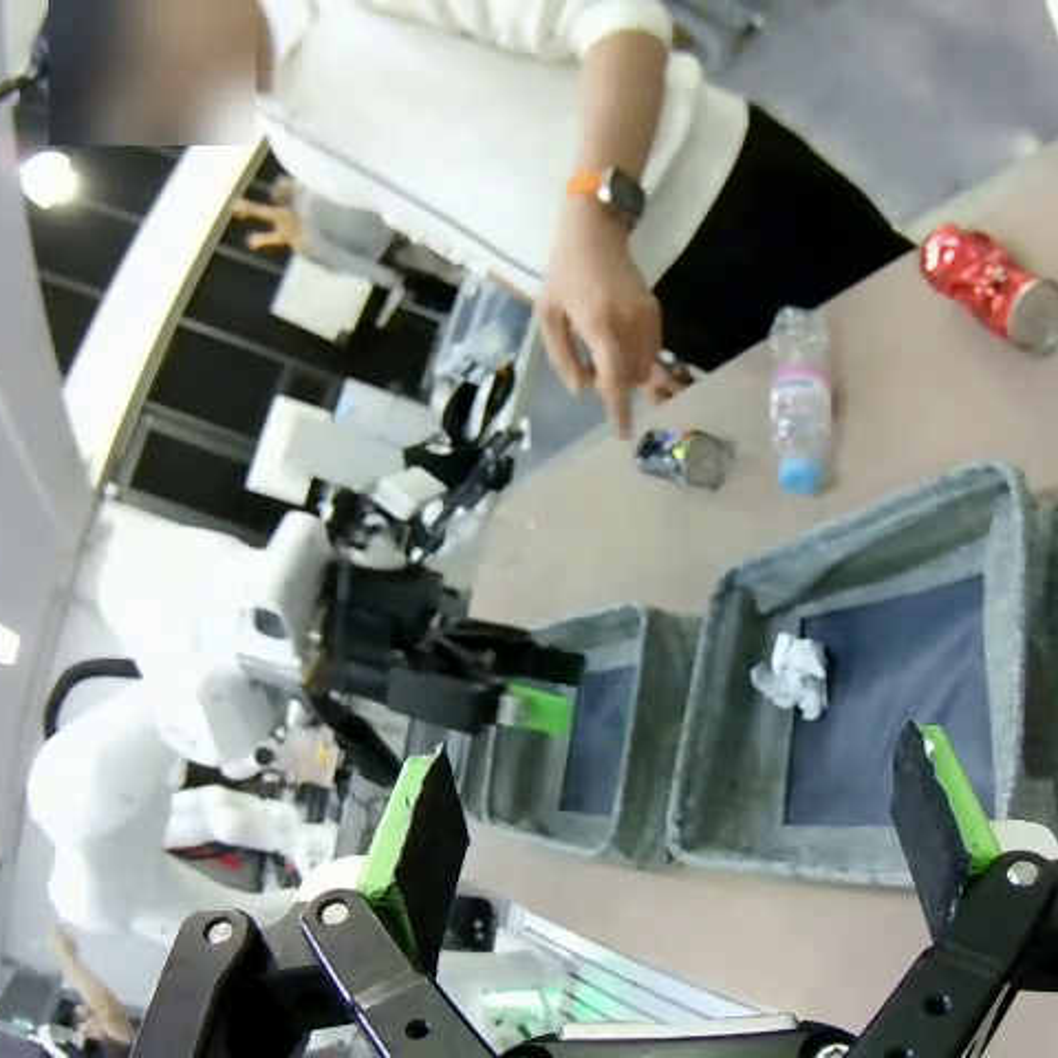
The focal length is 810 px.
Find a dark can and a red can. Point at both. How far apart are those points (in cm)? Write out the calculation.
Dark can: pixel (682, 457), depth ≈ 75.4 cm
Red can: pixel (997, 289), depth ≈ 47.5 cm
Offset in the image plane ≈ 21.4 cm
Depth offset = 75.4 − 47.5 = 27.9 cm
Distance = √(offset in the image plane² + depth offset²) = √(21.4² + 27.9²) = 35.2 cm
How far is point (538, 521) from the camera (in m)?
1.167
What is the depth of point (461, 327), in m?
1.967
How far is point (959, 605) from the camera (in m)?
0.477
